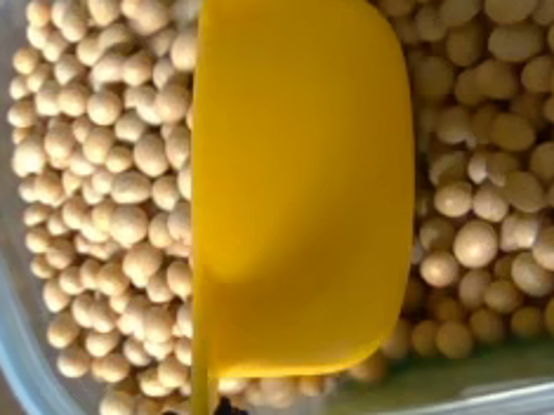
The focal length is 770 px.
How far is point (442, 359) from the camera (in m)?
0.125
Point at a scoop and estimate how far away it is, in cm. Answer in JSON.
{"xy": [300, 83], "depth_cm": 10.8}
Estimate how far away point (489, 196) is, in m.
0.119
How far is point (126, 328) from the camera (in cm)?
15.8
